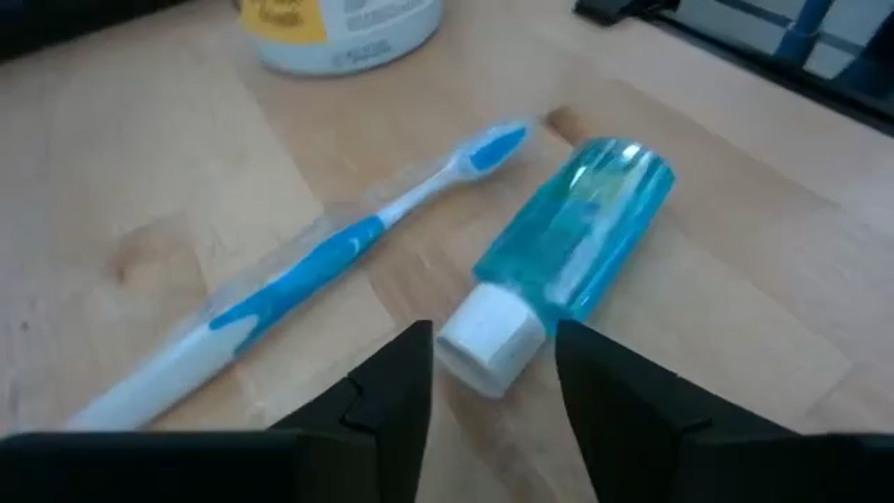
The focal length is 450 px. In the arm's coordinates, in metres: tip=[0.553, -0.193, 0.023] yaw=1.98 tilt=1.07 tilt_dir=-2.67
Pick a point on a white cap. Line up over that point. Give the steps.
White cap: at (492, 336)
Spot straight below the gripper: (492, 334)
Error right in the image ≈ 0.001 m
Error up in the image ≈ -0.001 m
Image right, in the arm's axes = (cos(yaw), sin(yaw)) = (cos(1.98), sin(1.98)) = (-0.398, 0.917)
Image up, in the arm's axes = (-sin(yaw), cos(yaw)) = (-0.917, -0.398)
Move = error right * image right + error up * image up = 0.001 * (-0.398, 0.917) + (-0.001) * (-0.917, -0.398) = (0.001, 0.001) m
Target = tip + move = (0.553, -0.193) + (0.001, 0.001) = (0.554, -0.192) m
Length of the move = sqrt(0.001^2 + 0.001^2) = 0.001 m
Lined up before moving (within 0.02 m)? 0.001 < 0.02, so yes
